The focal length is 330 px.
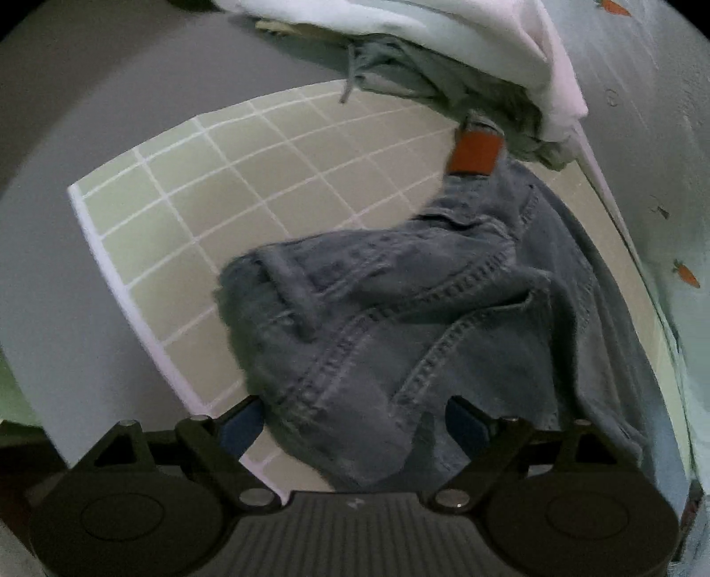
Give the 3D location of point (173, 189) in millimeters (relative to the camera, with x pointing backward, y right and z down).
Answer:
(-167, -106, -74)

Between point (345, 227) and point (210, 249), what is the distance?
0.274 feet

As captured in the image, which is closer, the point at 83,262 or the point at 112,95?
the point at 83,262

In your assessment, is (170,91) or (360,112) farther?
(360,112)

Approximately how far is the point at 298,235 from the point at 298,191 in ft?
0.110

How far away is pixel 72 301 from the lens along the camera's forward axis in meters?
0.130

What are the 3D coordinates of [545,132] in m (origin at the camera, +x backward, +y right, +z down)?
(-0.298, 0.231, -0.215)

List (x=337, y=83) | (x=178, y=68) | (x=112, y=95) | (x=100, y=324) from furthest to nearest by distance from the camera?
(x=337, y=83) > (x=178, y=68) > (x=112, y=95) > (x=100, y=324)

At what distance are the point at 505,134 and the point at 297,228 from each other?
0.286 m

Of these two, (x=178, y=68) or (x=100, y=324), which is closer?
(x=100, y=324)

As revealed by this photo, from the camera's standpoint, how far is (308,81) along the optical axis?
0.776 ft

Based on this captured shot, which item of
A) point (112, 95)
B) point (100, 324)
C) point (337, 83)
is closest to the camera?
point (100, 324)

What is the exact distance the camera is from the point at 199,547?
41 mm

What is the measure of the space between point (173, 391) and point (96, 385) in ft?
0.144

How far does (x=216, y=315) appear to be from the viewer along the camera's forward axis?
158mm

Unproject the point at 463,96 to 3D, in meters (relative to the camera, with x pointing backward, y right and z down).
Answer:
(-0.285, 0.121, -0.234)

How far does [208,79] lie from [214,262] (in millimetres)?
174

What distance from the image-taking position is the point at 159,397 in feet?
0.450

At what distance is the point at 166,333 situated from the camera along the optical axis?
146 mm

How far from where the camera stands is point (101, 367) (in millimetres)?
129

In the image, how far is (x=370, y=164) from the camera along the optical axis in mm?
228

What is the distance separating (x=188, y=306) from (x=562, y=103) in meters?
0.395

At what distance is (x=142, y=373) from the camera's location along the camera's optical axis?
5.38 inches
